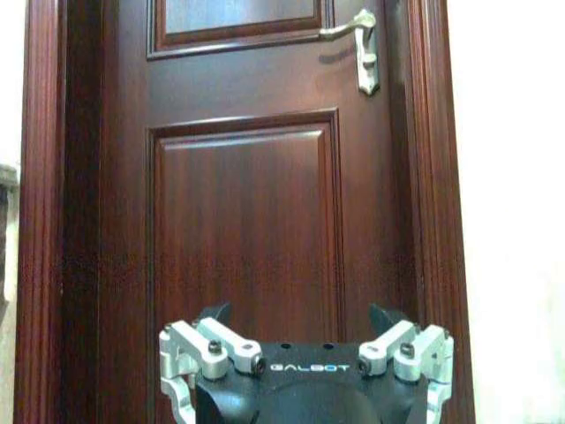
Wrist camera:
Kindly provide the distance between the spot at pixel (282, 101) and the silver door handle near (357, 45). 7.6 inches
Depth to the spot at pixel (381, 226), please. 24.4 inches
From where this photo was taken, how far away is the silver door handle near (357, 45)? 25.4 inches
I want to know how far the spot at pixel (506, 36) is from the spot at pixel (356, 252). 16.1 inches
